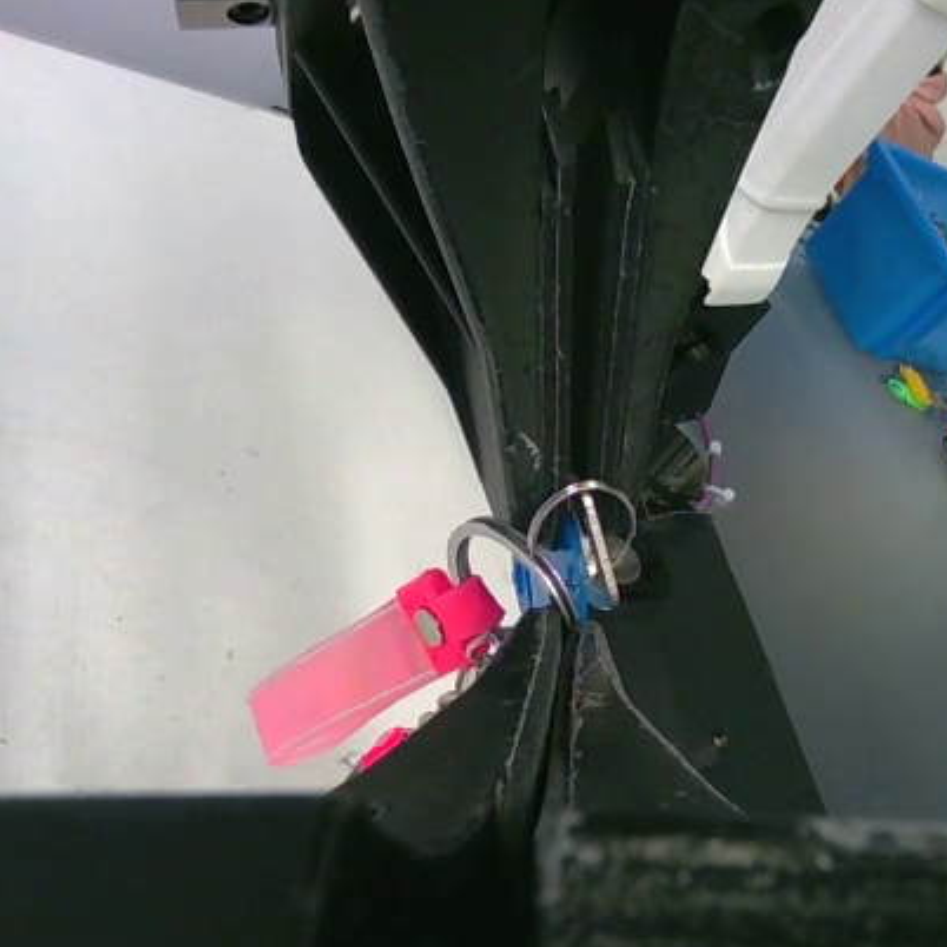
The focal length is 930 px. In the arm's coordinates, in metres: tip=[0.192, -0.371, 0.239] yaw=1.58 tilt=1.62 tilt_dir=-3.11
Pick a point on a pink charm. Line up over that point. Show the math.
Pink charm: pixel (427, 632)
Going straight down, the gripper lands at: (562, 637)
Gap right in the image ≈ -0.010 m
Gap up in the image ≈ 0.027 m
Image right, in the arm's axes = (cos(yaw), sin(yaw)) = (cos(1.58), sin(1.58)) = (-0.009, 1.000)
Image up, in the arm's axes = (-sin(yaw), cos(yaw)) = (-1.000, -0.009)
Move = gap right × image right + gap up × image up = -0.010 × (-0.009, 1.000) + 0.027 × (-1.000, -0.009) = (-0.027, -0.010) m
Target = tip + move = (0.192, -0.371) + (-0.027, -0.010) = (0.165, -0.381) m
Distance to move = √((-0.027)² + (-0.010)²) = 0.029 m
Already lined up (within 0.02 m)? 0.029 ≥ 0.02, so no
